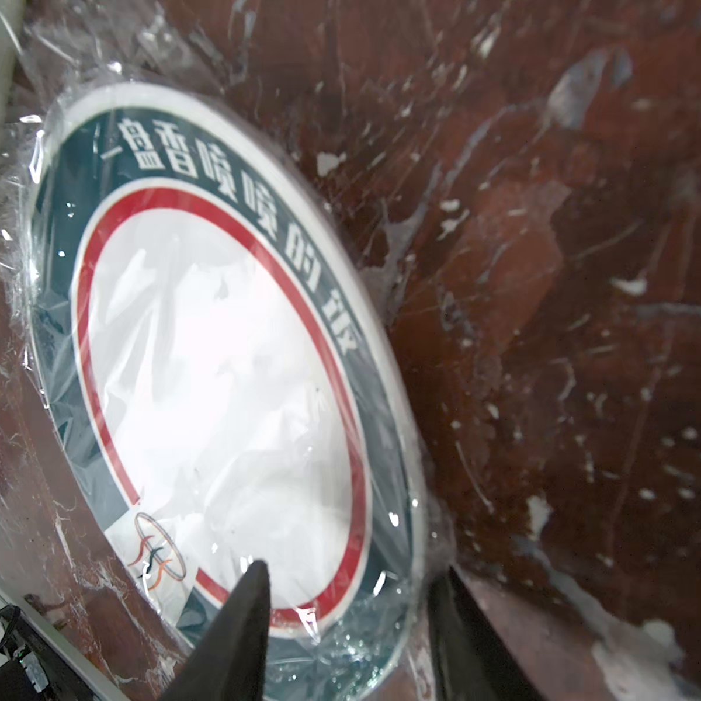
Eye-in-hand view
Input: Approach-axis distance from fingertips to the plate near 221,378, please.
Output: 4.3 centimeters
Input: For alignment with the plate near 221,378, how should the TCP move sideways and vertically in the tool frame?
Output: Left by 4.0 centimeters and up by 2.7 centimeters
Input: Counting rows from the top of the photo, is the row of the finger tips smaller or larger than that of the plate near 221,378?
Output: Larger
